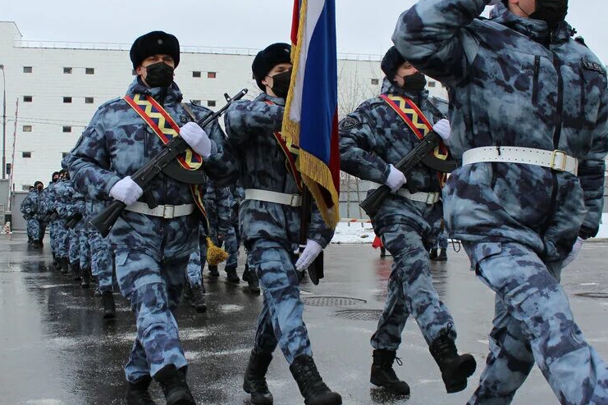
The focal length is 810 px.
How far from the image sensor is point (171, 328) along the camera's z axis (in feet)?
13.4

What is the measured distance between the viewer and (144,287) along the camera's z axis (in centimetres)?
413

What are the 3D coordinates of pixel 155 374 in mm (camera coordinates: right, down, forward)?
(-722, 835, 3885)

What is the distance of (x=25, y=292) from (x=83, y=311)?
230cm

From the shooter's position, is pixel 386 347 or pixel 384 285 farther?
pixel 384 285

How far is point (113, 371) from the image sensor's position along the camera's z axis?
221 inches

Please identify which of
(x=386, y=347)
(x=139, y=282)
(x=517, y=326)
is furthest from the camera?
(x=386, y=347)

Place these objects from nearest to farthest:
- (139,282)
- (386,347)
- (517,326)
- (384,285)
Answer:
(517,326)
(139,282)
(386,347)
(384,285)

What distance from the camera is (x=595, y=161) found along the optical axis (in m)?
3.47

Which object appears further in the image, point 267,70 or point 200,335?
point 200,335

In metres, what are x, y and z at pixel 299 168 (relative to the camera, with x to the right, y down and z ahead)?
(-0.02, -0.18, 4.18)

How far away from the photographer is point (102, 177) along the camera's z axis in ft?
13.9

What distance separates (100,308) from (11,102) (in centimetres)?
5544

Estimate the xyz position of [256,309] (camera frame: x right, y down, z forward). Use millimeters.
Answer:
(-534, 1197, 9006)

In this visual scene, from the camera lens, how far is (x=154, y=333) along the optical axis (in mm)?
4005

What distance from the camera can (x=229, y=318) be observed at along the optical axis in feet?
27.2

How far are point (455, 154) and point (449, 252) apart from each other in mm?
17234

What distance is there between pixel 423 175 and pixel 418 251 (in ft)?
1.60

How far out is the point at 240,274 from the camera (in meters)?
13.9

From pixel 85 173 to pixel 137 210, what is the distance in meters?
0.36

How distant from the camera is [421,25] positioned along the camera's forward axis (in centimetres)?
303

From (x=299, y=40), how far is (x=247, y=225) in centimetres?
104

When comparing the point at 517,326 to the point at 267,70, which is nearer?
the point at 517,326
